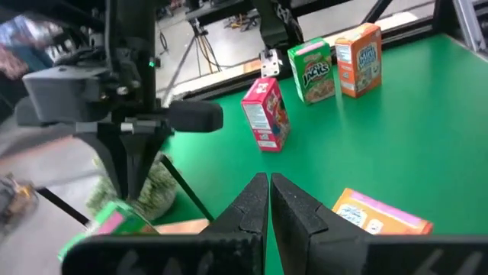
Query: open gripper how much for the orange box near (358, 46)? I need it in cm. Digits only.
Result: 8
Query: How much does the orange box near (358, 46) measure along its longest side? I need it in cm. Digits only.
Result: 13
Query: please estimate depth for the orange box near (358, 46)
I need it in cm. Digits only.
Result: 45
